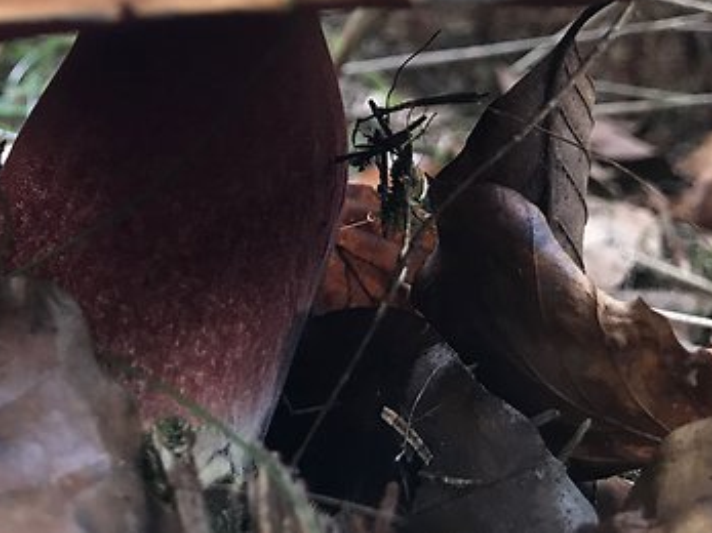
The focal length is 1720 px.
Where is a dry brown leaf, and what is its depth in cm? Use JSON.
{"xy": [563, 337], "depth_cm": 24.0}
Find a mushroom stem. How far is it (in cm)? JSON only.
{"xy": [183, 201], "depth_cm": 23.3}
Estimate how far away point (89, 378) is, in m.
0.21
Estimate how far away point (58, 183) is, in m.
0.24
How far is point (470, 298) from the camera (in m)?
0.25
